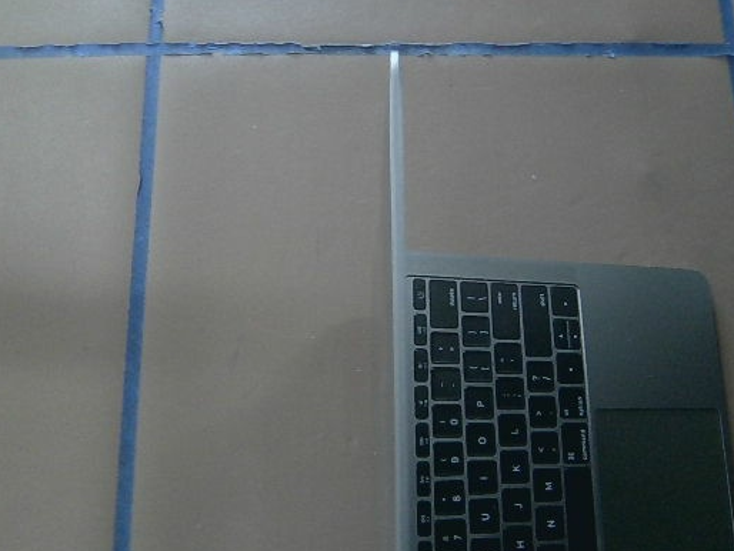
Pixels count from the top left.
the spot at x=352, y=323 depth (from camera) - 0.412 meters
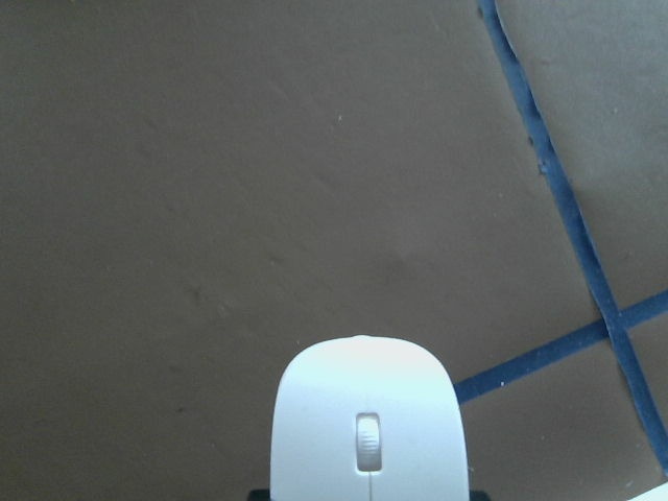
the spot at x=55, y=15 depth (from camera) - 0.229 meters
